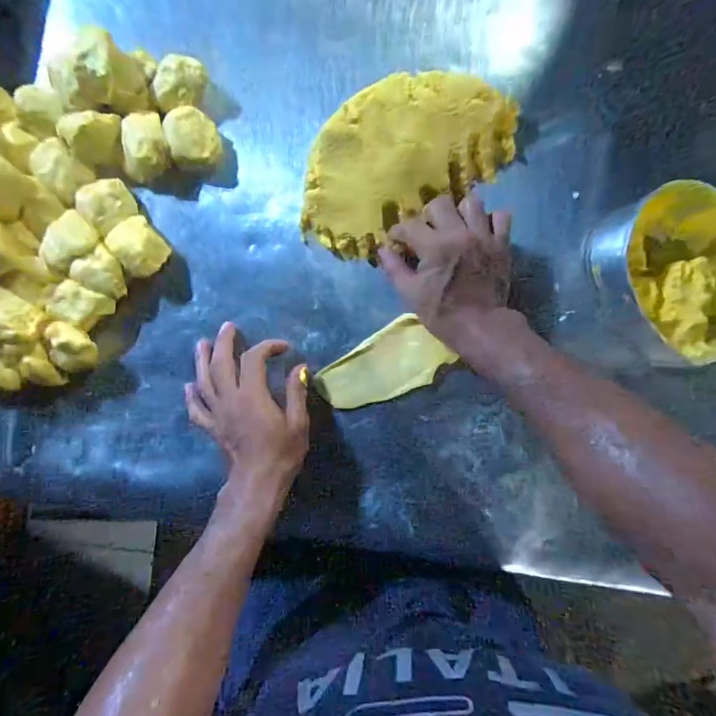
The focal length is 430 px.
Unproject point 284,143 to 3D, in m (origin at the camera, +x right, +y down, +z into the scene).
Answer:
(-0.078, -0.219, 0.450)

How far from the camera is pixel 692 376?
469 mm

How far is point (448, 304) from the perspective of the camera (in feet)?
1.233

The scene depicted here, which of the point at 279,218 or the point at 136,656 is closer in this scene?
the point at 136,656

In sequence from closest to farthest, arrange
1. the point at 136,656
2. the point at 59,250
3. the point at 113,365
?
the point at 136,656 < the point at 59,250 < the point at 113,365

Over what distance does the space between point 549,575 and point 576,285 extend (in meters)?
0.293

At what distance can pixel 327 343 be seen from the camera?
457 millimetres

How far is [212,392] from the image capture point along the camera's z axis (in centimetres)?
40.1

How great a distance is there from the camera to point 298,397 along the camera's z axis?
41.3 centimetres

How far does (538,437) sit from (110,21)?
594 millimetres

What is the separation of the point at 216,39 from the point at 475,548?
58.0 centimetres

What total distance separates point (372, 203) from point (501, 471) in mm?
296

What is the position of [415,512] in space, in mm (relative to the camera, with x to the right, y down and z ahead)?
(57, 160, 440)

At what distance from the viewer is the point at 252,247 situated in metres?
0.447

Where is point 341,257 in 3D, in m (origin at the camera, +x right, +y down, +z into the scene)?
(-0.019, -0.103, 0.453)

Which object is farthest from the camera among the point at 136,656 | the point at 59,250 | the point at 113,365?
the point at 113,365

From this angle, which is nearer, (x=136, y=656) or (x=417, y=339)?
(x=136, y=656)

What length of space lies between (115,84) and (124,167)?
7.0cm

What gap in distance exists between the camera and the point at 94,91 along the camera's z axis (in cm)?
39.3

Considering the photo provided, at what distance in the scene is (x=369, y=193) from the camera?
43.0 centimetres

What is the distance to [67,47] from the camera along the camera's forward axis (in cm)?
40.2

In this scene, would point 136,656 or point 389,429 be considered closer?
point 136,656
